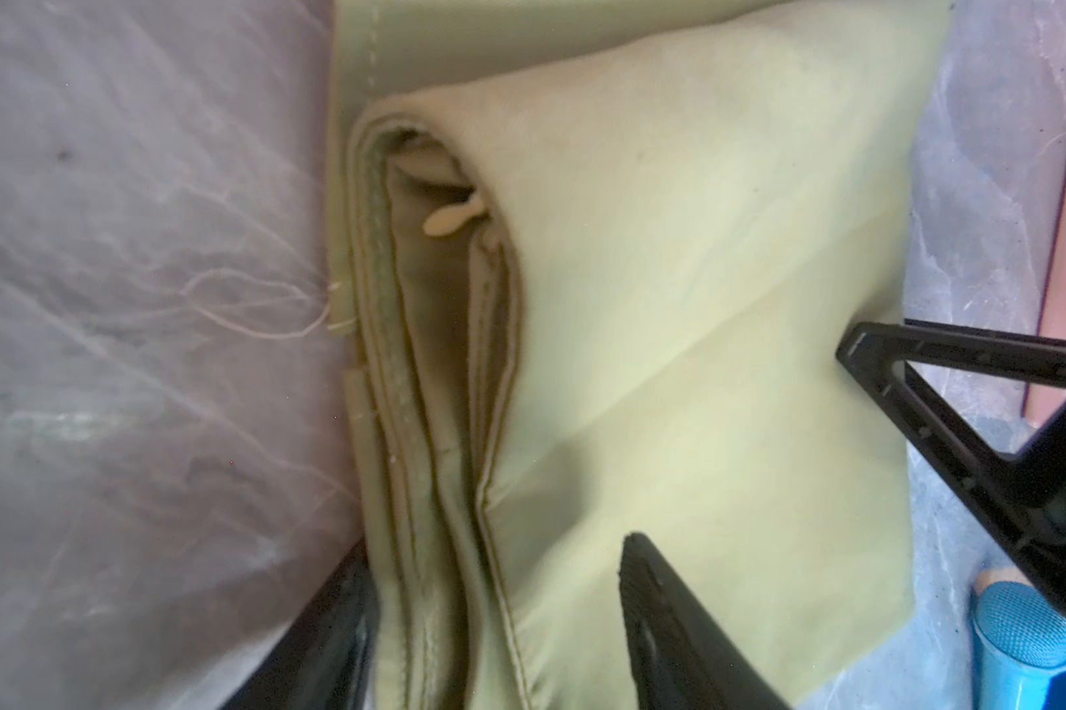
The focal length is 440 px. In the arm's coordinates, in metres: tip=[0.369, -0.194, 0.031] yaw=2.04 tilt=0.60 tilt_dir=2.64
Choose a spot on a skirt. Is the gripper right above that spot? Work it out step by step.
Skirt: pixel (672, 263)
Spot straight below the gripper: (505, 558)
Gap right in the image: about 0.029 m
Gap up in the image: about 0.059 m
Image right, in the arm's axes = (cos(yaw), sin(yaw)) = (cos(2.04), sin(2.04)) = (-0.452, 0.892)
Image up, in the arm's axes = (-sin(yaw), cos(yaw)) = (-0.892, -0.452)
Move = gap right * image right + gap up * image up = 0.029 * (-0.452, 0.892) + 0.059 * (-0.892, -0.452) = (-0.066, -0.001) m
Target = tip + move = (0.369, -0.194) + (-0.066, -0.001) = (0.303, -0.195) m
Distance to move = sqrt((-0.066)^2 + (-0.001)^2) = 0.066 m
Lined up (within 0.02 m)? 0.066 >= 0.02, so no
